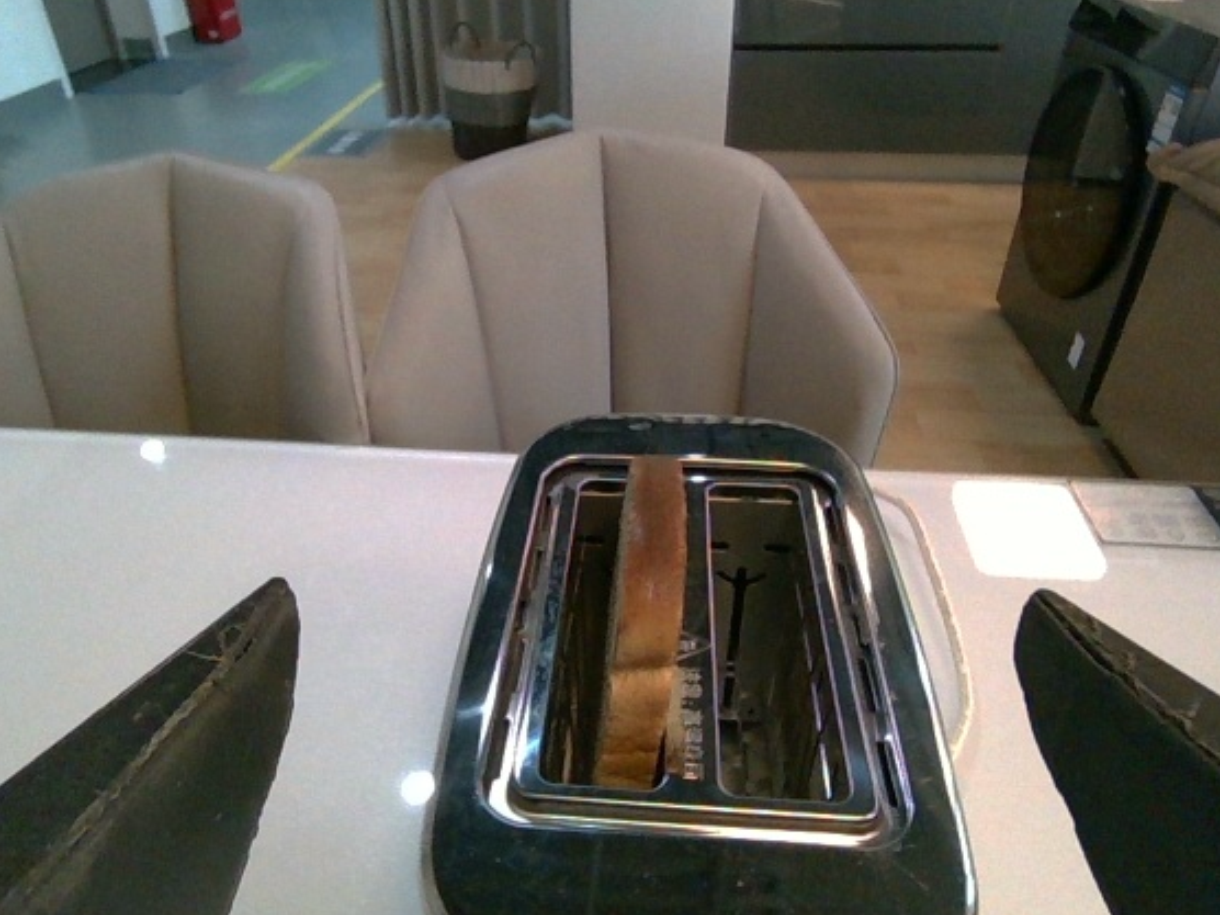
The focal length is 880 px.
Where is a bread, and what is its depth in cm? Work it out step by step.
Pixel: (650, 573)
Edges: (608, 619), (678, 626)
Size in the image = √((678 - 608)² + (626 - 619)²) = 70 px
Real size ≈ 2.1 cm
Depth = focal length · real size / size in the image = 880 · 2.1 / 70 = 26.4 cm
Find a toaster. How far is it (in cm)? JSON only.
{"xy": [795, 810], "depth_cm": 23.9}
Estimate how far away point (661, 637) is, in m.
0.260
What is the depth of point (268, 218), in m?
0.805
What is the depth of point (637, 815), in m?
0.237
